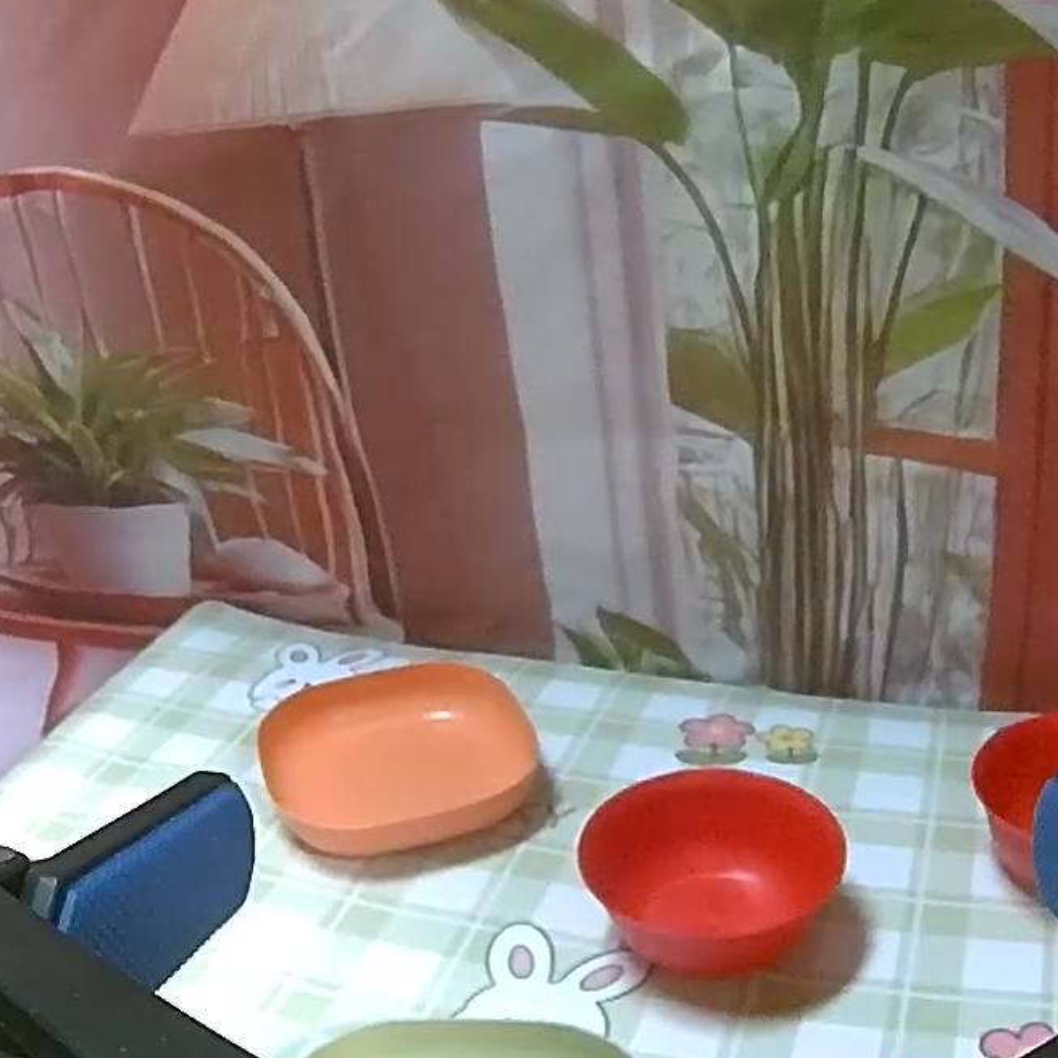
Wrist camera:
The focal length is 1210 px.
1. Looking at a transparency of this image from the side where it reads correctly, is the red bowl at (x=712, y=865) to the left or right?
Right.
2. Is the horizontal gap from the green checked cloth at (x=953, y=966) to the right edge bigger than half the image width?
No.
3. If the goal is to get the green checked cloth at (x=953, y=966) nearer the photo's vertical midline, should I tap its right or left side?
Right.
